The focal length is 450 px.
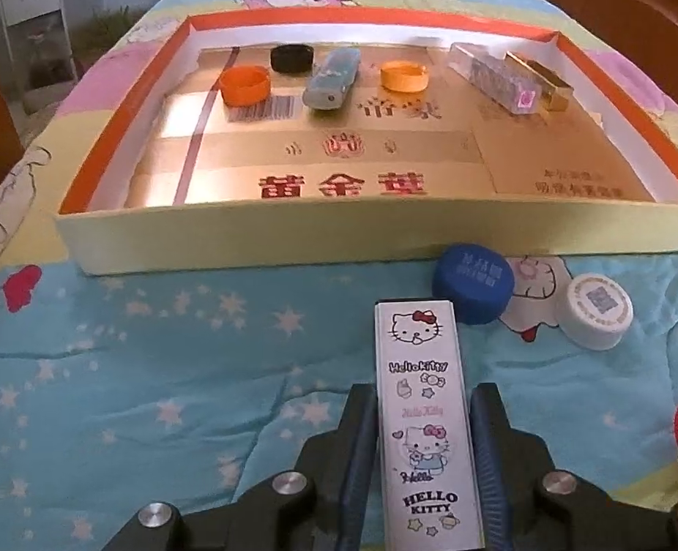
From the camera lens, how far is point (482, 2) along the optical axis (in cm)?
46.0

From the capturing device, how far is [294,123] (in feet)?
0.759

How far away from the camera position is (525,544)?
0.063m

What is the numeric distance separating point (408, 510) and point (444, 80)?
262mm

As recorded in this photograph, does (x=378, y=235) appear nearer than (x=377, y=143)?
Yes

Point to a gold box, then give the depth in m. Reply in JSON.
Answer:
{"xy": [541, 81], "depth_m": 0.260}

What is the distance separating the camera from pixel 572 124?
25.2cm

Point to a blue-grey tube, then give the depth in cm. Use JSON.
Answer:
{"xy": [332, 81], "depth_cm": 23.2}

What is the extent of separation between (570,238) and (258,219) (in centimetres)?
12.5

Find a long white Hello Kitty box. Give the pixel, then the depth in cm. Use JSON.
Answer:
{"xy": [427, 429], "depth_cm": 11.5}

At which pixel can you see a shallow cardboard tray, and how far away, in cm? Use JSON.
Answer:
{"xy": [387, 238], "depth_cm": 16.5}

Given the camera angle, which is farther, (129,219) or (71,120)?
(71,120)

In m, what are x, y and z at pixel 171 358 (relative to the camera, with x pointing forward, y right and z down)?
(0.146, -0.058, 0.028)

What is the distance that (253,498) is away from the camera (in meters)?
0.077

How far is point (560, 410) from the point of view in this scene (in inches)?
5.23

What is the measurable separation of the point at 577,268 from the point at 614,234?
0.078 feet

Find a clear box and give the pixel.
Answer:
(497, 77)

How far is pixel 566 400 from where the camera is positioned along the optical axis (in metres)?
0.135

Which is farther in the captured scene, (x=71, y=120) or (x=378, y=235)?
(x=71, y=120)

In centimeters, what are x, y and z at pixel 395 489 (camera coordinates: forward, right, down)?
(10.7, 1.3, 5.6)

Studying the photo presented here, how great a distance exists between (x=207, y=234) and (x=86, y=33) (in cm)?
197.3

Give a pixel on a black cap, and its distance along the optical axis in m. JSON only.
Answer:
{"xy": [292, 59], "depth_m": 0.272}

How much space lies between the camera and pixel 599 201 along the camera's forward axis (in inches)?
6.07
